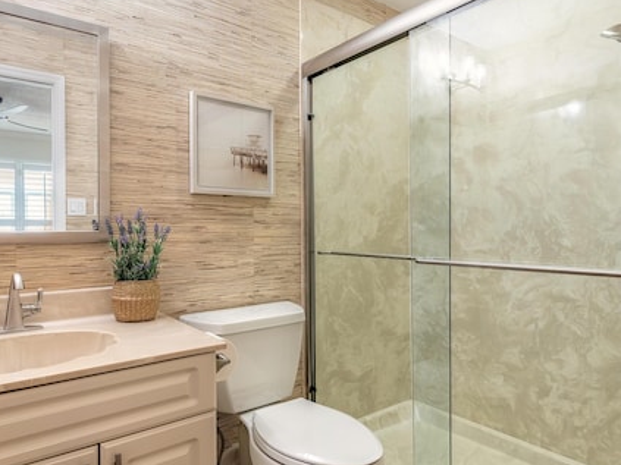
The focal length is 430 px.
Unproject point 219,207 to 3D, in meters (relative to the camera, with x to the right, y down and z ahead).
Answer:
(-0.37, -0.10, 1.72)

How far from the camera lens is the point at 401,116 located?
1.96 metres

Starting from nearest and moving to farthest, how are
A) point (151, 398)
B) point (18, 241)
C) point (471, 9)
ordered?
point (151, 398) → point (18, 241) → point (471, 9)

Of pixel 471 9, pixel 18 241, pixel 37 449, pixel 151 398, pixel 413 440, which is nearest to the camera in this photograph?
pixel 37 449

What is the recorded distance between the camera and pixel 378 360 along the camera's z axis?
2.11 meters

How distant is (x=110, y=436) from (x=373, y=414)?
143cm

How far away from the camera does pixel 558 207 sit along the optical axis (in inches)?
73.4

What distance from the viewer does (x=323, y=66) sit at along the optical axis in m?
1.91

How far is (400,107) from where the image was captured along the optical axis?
6.32 ft

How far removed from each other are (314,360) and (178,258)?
847 mm

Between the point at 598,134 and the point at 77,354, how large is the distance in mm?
1956

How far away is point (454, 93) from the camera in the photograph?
185 cm

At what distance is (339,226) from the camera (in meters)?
2.04

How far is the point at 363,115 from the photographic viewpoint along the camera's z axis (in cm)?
207

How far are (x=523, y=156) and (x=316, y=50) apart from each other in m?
1.02

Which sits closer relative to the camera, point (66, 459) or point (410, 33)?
point (66, 459)

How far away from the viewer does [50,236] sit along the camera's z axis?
1298mm

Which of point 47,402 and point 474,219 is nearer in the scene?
point 47,402

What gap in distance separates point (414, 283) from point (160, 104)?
1.24m

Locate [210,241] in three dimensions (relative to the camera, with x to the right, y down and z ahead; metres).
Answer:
(-0.40, 0.03, 1.69)

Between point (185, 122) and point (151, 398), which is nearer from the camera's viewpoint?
point (151, 398)

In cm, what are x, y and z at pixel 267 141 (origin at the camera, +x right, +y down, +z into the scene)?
(-19, -40, 186)

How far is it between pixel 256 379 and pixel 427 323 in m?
0.77
